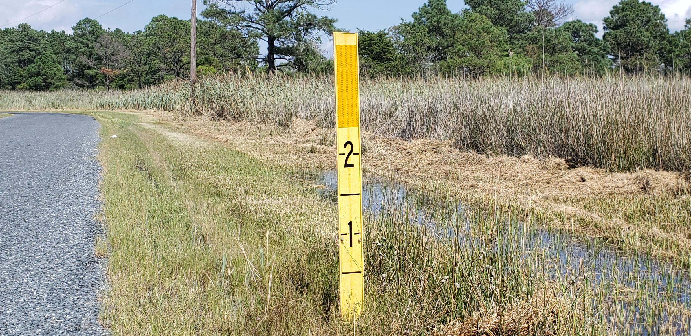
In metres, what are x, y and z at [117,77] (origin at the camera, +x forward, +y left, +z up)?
(72.46, 24.94, 9.97)

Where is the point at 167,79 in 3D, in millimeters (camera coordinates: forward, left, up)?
(62268, 16834, 8426)

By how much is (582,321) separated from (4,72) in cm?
8480

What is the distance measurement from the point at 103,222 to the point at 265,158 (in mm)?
6105

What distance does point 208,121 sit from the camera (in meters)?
24.5

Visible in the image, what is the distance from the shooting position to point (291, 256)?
4854mm

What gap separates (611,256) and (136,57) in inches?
2806

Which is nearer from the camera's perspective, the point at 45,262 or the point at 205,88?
the point at 45,262

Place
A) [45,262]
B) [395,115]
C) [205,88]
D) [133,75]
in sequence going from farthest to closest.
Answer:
[133,75] > [205,88] > [395,115] > [45,262]

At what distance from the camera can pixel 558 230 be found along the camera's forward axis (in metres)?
6.25

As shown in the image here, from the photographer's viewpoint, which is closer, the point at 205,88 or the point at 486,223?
the point at 486,223

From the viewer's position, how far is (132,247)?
5.32 m

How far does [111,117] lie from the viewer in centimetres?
3078

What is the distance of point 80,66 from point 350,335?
273 ft

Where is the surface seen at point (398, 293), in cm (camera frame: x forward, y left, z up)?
(392, -33, -78)

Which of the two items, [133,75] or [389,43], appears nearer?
[389,43]

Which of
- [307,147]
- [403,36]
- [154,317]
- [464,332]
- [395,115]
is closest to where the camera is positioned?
[464,332]

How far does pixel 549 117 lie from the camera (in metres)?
11.3

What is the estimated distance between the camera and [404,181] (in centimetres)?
996

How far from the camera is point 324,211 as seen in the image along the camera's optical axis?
22.3ft

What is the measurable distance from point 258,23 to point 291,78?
1838 cm

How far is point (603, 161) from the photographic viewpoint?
978cm

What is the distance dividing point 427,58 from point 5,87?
55.4 m
